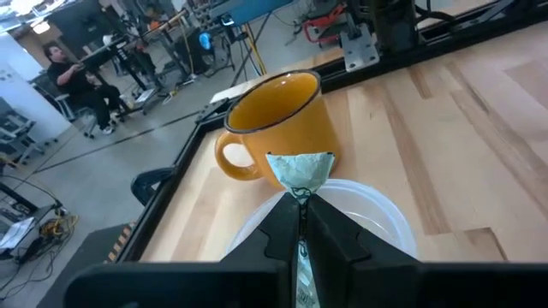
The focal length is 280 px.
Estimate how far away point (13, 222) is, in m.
2.60
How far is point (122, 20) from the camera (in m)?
3.67
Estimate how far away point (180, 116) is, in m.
3.38
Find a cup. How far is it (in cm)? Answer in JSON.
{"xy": [278, 123], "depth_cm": 24.9}
